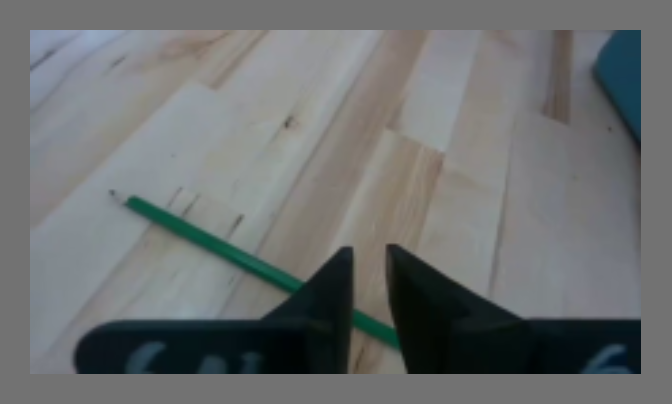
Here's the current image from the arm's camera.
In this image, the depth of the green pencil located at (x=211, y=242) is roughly 0.156 metres.
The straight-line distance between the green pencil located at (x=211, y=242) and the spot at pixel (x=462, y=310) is 0.130 metres.
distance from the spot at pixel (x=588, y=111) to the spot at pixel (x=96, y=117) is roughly 0.364 metres
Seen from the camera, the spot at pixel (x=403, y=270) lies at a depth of 0.083 metres.
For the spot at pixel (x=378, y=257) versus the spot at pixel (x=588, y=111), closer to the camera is the spot at pixel (x=378, y=257).
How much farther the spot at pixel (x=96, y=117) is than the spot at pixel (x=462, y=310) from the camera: 0.120 metres.
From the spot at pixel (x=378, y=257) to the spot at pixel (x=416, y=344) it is 0.096 metres.
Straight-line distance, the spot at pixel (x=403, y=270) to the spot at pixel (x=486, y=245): 0.123 metres.
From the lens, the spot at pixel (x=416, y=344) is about 0.073 metres away.
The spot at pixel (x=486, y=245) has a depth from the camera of 0.184 metres.
